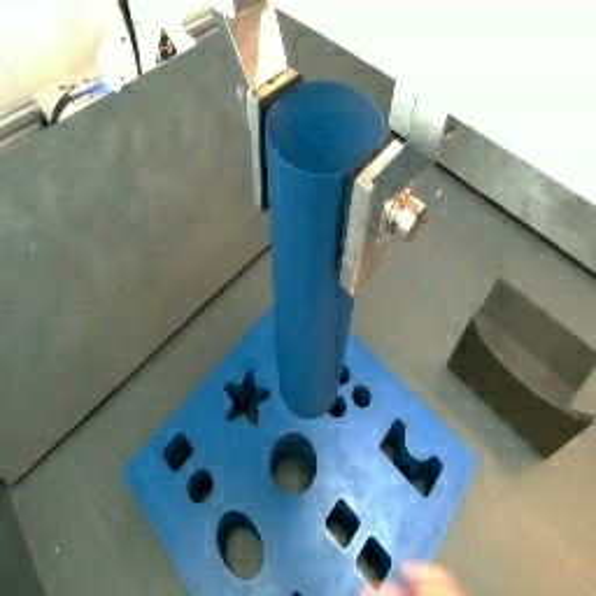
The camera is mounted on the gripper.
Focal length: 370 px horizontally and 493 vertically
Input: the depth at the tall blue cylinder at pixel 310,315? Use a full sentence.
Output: Relative to the camera, the tall blue cylinder at pixel 310,315 sits at a depth of 15.0 cm.
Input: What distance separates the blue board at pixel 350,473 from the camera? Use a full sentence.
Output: In camera coordinates, the blue board at pixel 350,473 has a depth of 32.7 cm.
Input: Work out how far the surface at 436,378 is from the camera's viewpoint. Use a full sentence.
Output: The surface at 436,378 lies at roughly 41.8 cm from the camera.
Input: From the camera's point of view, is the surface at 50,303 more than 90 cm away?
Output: no
